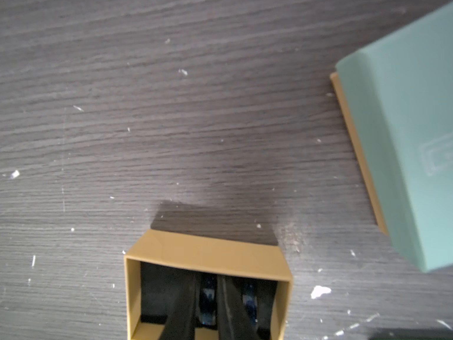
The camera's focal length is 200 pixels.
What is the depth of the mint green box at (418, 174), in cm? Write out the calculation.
Actual size ≈ 7.9 cm
Endpoints: (418, 19), (418, 267)
Size in the image = 267 - 19 = 248 px
Distance from the camera = focal length * actual size / size in the image = 200 * 7.9 / 248 = 6.4 cm
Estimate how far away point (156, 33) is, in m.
0.095
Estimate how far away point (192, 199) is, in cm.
11.0
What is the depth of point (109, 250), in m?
0.126
